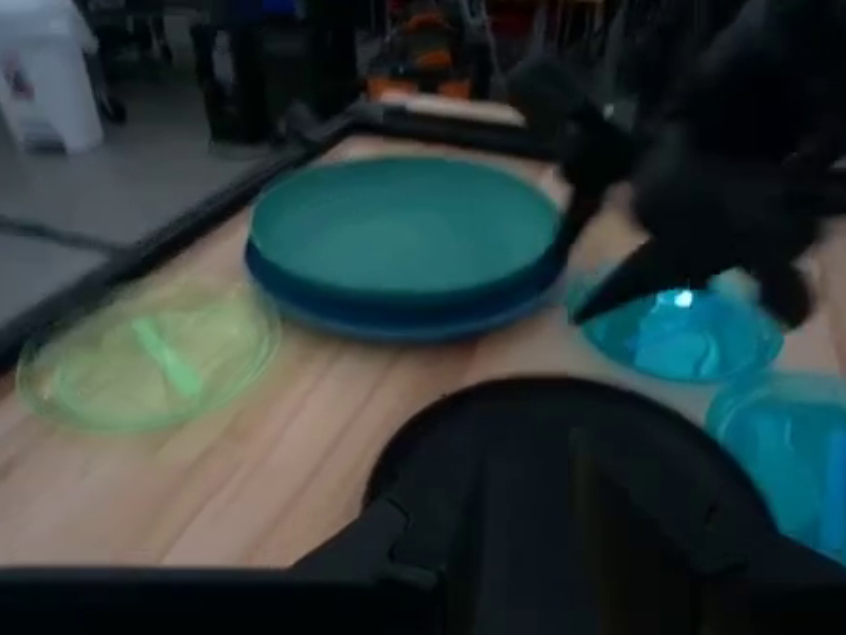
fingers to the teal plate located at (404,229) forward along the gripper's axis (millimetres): 432
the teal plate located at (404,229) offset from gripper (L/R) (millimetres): left: 76
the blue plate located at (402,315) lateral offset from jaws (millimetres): left: 64
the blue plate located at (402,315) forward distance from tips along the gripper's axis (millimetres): 310
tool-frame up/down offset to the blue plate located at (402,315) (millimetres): down: 67
